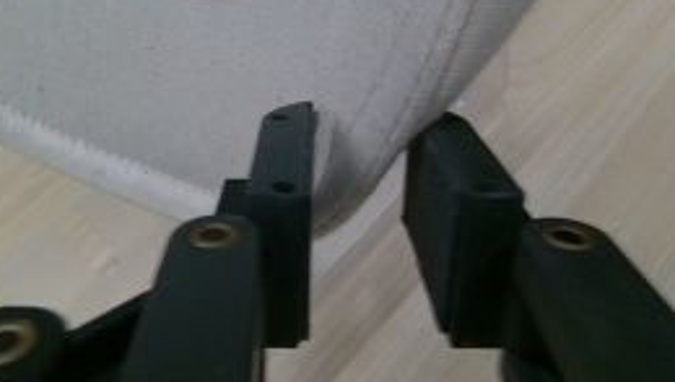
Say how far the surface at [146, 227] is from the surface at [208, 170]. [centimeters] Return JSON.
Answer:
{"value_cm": 13.2}
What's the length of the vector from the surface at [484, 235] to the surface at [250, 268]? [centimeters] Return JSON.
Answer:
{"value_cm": 3.5}
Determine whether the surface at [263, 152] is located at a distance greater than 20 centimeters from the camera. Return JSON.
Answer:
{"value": false}
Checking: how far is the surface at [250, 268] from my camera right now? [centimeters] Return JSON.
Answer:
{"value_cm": 7.0}
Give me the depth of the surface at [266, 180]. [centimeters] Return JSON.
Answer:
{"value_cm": 8.5}
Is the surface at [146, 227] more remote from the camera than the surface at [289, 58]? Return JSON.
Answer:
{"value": true}
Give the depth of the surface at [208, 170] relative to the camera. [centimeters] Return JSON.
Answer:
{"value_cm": 16.7}
